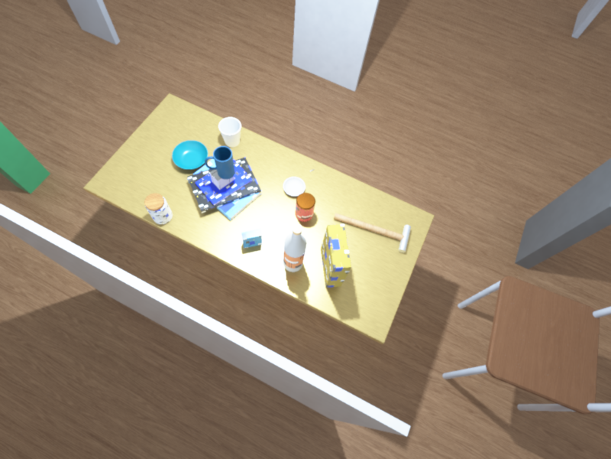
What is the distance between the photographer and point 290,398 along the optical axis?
5.900 feet

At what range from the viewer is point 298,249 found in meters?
1.240

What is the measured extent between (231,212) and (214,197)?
84mm

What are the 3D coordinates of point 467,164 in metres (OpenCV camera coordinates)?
(1.040, -0.416, 2.452)

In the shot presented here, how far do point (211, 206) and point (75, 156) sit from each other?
4.368 feet

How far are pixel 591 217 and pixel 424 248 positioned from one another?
787 mm

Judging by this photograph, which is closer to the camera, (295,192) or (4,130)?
(295,192)

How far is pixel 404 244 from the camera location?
1471 mm

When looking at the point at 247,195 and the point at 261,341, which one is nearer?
the point at 247,195

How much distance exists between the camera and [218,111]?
2.486 metres

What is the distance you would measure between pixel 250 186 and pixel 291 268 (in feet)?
1.230

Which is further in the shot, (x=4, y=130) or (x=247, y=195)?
(x=4, y=130)

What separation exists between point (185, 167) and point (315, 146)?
1064 millimetres

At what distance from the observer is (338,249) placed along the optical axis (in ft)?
4.057

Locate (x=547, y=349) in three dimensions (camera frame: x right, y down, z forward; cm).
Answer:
(96.6, 48.1, 152.2)

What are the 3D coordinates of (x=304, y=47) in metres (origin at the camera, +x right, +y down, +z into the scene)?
(-0.008, -1.207, 2.533)

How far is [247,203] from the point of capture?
1.504 metres

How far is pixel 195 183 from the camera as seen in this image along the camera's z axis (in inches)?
58.41

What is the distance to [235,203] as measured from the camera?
1494 mm

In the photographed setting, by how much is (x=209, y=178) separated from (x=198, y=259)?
692 mm

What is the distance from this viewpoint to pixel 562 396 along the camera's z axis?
1451mm
